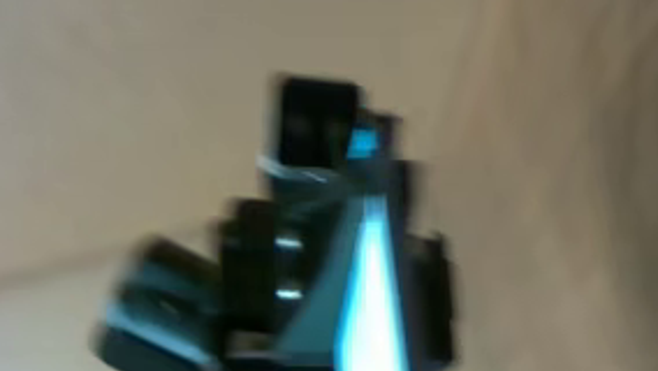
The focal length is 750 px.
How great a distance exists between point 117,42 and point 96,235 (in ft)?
1.303

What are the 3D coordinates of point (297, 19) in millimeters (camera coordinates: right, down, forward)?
(-22, -130, 621)

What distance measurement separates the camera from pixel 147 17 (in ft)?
1.870

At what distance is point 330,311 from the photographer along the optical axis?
25.9 centimetres

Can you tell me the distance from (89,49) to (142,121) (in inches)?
4.94

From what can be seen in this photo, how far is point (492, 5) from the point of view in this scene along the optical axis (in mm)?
616

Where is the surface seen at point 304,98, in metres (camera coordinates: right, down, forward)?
(-0.009, -0.037, 0.334)

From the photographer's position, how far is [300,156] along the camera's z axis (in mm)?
331

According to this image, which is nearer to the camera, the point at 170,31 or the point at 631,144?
the point at 631,144

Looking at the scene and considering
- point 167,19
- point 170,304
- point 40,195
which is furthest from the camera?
point 40,195

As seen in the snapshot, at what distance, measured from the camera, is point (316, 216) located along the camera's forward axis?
0.909 ft

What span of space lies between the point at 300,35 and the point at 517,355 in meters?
0.428

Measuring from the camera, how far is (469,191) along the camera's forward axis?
0.829m

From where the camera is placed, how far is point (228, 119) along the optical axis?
2.450 ft

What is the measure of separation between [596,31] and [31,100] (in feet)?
1.419

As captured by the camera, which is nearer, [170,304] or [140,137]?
[170,304]

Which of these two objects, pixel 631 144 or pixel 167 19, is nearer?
pixel 631 144

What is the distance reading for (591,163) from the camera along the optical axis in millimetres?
514

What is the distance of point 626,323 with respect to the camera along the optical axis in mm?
521

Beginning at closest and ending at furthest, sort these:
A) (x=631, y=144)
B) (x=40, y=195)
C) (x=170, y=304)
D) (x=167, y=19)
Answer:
(x=170, y=304) < (x=631, y=144) < (x=167, y=19) < (x=40, y=195)

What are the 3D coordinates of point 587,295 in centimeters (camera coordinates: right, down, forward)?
(20.7, 8.8, 57.7)

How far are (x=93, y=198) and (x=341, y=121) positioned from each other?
55.9 cm

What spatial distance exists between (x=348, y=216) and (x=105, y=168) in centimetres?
58.5
